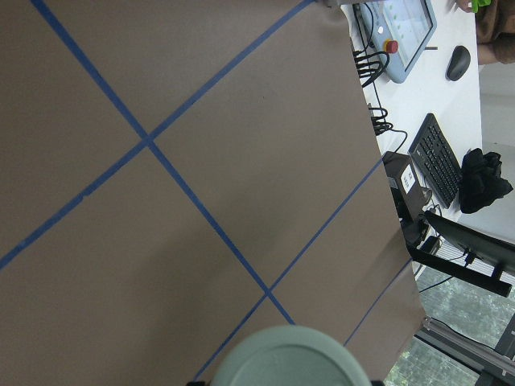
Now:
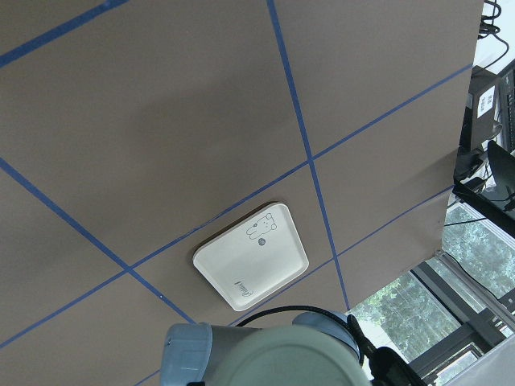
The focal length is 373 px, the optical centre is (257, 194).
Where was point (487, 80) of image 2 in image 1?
[400, 162]
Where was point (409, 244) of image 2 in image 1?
[395, 324]
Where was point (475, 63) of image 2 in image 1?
[385, 149]
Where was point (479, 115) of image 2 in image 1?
[407, 191]
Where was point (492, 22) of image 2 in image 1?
[384, 120]
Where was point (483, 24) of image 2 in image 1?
[377, 124]
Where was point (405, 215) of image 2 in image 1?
[379, 300]
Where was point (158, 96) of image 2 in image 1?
[98, 298]
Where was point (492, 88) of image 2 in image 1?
[408, 166]
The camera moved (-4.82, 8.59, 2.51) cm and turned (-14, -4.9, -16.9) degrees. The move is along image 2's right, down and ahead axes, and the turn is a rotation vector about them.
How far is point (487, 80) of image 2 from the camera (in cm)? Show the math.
Same point in image 1: (400, 162)
Lens distortion: small
With the camera's turn undone = (400, 162) rotated by (14, 4.9, 16.9) degrees = (461, 117)
Shift in y = 117 − 80 = 37 px
Pixels from centre = 117 − 194 = -77 px
Depth = (focal length × move down − pixels from centre × move ahead) / shift = (373 × 8.59 − (-77) × 2.51) / 37 = (3204.07 − (-193.27)) / 37 = 3397.34 / 37 = 91.8 cm
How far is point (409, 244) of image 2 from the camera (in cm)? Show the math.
Same point in image 1: (395, 324)
Lens distortion: small
With the camera's turn undone = (395, 324) rotated by (14, 4.9, 16.9) degrees = (392, 269)
Shift in y = 269 − 244 = 25 px
Pixels from centre = 269 − 194 = 75 px
Depth = (focal length × move down − pixels from centre × move ahead) / shift = (373 × 8.59 − 75 × 2.51) / 25 = (3204.07 − 188.25) / 25 = 3015.82 / 25 = 120.6 cm
